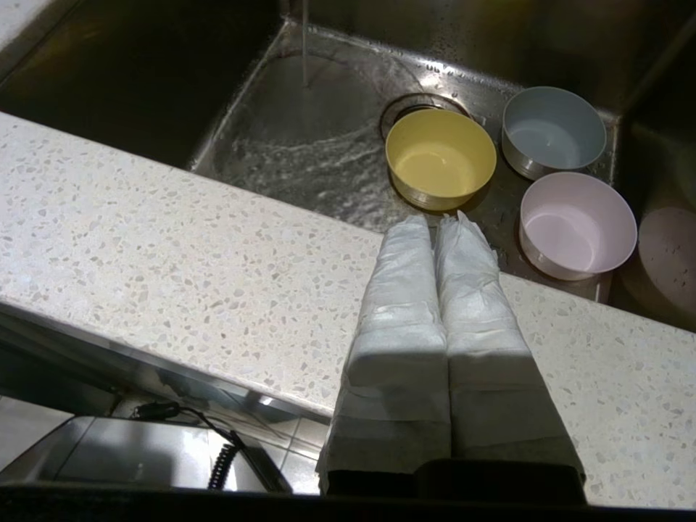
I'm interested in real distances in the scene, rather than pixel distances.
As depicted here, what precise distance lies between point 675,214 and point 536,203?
118 mm

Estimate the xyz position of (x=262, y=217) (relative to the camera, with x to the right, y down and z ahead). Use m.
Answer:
(-0.042, -0.021, 0.238)

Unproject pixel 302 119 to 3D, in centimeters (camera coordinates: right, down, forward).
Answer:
(-5.2, -16.4, 55.3)

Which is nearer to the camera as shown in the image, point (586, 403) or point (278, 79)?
point (586, 403)

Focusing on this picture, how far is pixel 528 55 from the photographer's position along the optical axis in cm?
54.4

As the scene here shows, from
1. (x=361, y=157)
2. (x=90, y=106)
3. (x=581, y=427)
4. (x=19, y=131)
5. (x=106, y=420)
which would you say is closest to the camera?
(x=581, y=427)

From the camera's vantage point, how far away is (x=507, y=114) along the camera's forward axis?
20.28 inches

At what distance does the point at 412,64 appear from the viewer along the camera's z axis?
601 millimetres

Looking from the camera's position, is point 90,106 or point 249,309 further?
point 90,106

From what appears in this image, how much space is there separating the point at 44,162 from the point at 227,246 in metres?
0.108

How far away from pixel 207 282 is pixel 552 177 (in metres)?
0.353

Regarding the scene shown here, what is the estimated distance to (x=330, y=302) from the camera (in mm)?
222

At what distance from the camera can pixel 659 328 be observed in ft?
0.721

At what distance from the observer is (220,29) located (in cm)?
51.1

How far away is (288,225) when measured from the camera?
0.236 m

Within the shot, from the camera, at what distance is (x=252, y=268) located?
0.748 feet

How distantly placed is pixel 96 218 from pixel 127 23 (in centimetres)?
22.9

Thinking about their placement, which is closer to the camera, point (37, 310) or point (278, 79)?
point (37, 310)

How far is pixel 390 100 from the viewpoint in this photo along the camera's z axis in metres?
0.570

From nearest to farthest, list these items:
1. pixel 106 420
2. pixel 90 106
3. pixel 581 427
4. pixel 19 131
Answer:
pixel 581 427
pixel 19 131
pixel 90 106
pixel 106 420

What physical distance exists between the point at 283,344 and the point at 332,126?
0.382 metres

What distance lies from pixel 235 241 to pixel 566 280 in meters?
0.324

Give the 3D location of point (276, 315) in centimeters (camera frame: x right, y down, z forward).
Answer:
(-3.3, 2.5, 22.0)
